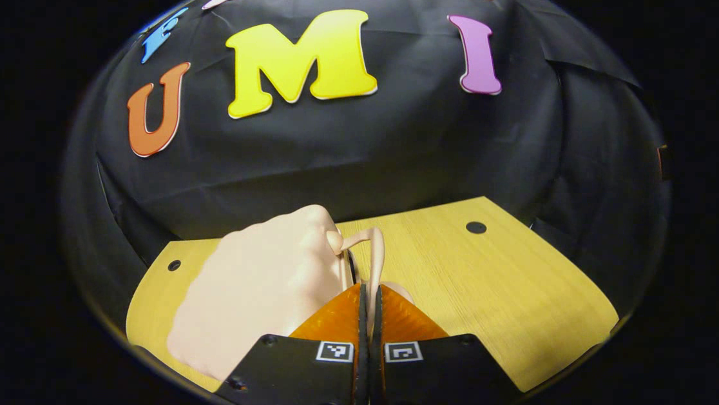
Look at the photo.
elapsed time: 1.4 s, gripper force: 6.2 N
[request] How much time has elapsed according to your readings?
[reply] The elapsed time is 1.4 s.
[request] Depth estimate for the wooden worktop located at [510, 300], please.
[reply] 24.4cm, roughly.
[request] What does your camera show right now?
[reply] A gripper with orange fingers is at a pale, lumpy, skin-coloured object on a wooden table, with colourful letters on a black cloth behind it.
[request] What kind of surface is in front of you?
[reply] It is a light wooden tabletop with dark round spots on it.
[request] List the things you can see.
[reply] Gripper fingers, black-and-white markers, pale lumpy object, wooden table, black cloth, colourful letters
